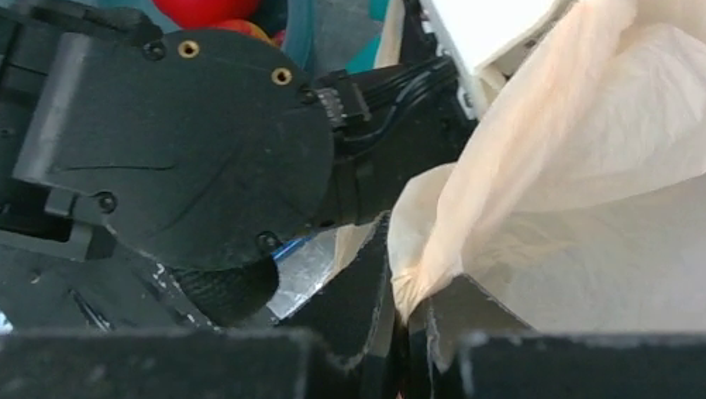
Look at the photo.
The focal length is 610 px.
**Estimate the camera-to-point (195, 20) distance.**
about 420 millimeters

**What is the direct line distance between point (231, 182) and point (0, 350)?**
about 105 millimeters

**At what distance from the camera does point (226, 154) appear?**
about 140 millimeters

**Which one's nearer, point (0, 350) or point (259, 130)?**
point (0, 350)

